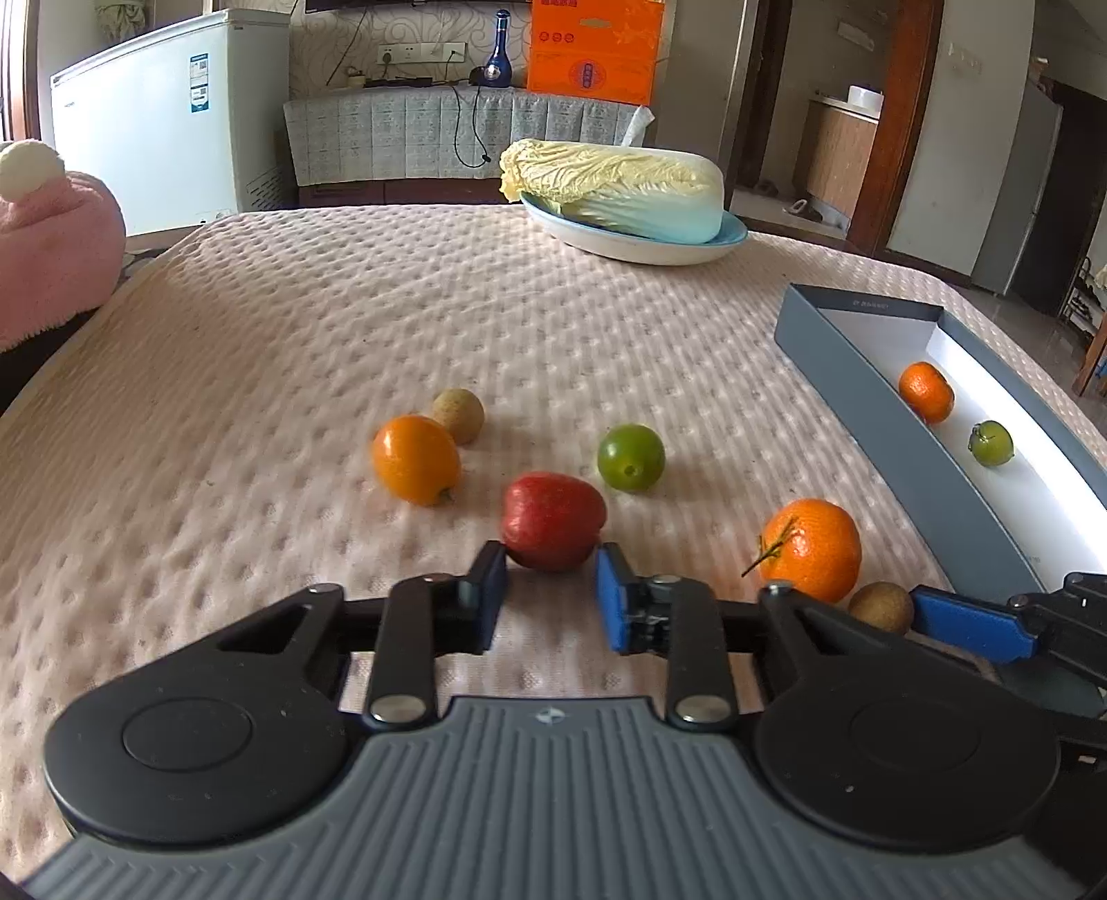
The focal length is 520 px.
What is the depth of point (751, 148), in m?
2.897
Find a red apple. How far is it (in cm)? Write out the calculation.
Position in the image: (551, 523)
Edges: (502, 516), (600, 528)
Apparent size = sqrt((600 - 502)^2 + (528 - 516)^2) = 99 px
Real size ≈ 2.9 cm
Distance = focal length * real size / apparent size = 520 * 2.9 / 99 = 15.2 cm
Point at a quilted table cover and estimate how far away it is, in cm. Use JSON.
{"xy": [186, 473], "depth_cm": 18.2}
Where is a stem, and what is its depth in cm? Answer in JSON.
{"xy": [786, 536], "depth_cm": 15.6}
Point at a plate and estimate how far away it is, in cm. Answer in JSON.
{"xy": [589, 239], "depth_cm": 36.5}
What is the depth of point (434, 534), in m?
0.180
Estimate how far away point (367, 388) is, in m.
0.239
